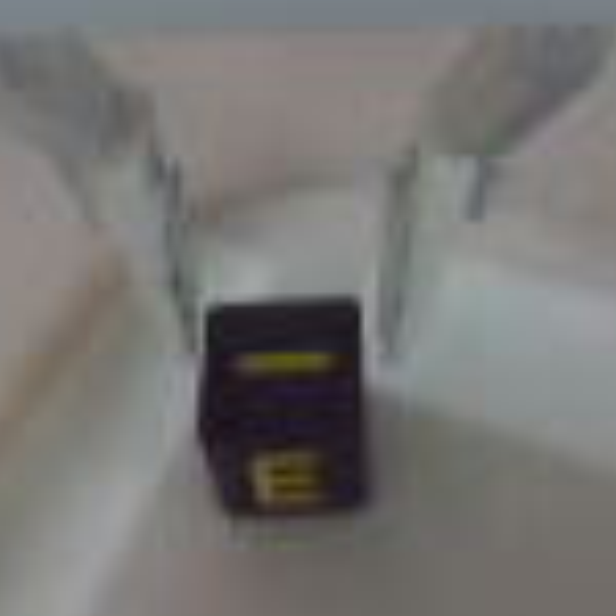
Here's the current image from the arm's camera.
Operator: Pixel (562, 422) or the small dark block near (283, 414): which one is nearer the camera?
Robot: small dark block near (283, 414)
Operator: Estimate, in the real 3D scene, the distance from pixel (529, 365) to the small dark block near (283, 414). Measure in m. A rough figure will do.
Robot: 0.08
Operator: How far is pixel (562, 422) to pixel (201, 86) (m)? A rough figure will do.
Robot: 0.13
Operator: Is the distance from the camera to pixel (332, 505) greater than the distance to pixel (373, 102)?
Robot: Nope.
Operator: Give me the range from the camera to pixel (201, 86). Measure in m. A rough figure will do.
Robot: 0.24
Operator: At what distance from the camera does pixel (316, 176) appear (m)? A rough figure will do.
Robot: 0.26
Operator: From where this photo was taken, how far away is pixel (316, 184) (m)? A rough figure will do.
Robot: 0.26
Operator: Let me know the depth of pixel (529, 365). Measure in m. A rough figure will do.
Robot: 0.22
